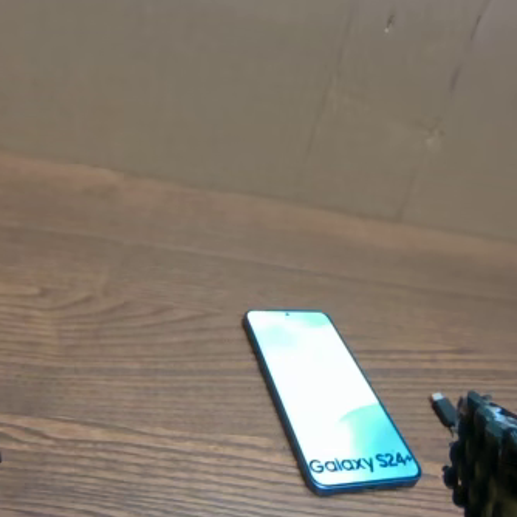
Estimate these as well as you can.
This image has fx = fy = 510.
Pointing the TCP at the phone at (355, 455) means moving it in the image down.
For alignment with the phone, the direction of travel is right.
The distance between the lens and the phone is 12 inches.
